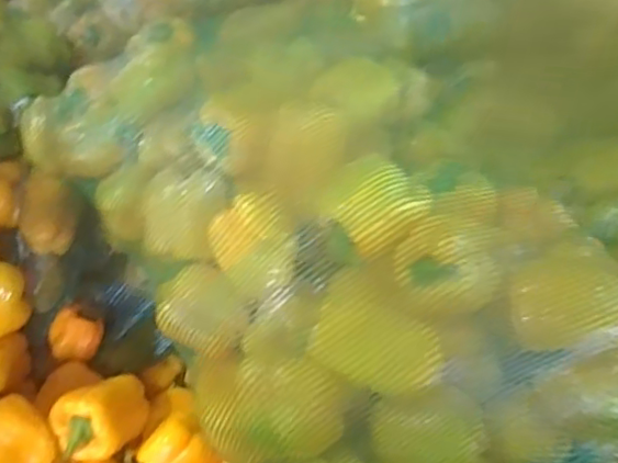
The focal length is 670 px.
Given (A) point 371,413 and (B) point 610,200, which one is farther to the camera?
(B) point 610,200

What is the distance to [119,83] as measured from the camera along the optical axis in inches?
30.44

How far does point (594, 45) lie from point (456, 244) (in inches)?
24.02

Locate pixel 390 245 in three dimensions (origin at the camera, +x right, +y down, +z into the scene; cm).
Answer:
(7.5, 1.3, 62.7)

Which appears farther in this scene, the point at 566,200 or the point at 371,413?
the point at 566,200

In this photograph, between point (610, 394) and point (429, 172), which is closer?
point (610, 394)

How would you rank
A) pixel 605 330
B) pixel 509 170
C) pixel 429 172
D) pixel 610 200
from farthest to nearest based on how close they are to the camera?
pixel 509 170 → pixel 610 200 → pixel 429 172 → pixel 605 330

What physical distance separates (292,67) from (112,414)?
439mm

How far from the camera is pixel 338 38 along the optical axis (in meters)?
0.803

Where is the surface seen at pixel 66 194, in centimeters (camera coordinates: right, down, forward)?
(-30.9, -4.7, 83.7)

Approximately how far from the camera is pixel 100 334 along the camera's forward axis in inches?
34.18

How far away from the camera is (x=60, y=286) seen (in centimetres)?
89.2

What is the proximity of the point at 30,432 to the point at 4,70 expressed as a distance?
50.2 centimetres

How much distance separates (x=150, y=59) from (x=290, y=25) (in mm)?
176

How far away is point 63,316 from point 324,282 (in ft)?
1.394

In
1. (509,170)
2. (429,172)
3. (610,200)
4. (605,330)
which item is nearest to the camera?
(605,330)

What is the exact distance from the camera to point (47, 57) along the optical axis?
1.023m

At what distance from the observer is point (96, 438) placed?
28.91 inches

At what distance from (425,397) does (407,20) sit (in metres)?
0.661

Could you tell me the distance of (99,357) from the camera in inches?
34.52

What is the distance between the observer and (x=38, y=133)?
0.800 meters

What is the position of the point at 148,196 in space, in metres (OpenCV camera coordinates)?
(-0.168, -0.036, 0.693)

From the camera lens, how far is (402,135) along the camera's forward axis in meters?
0.768
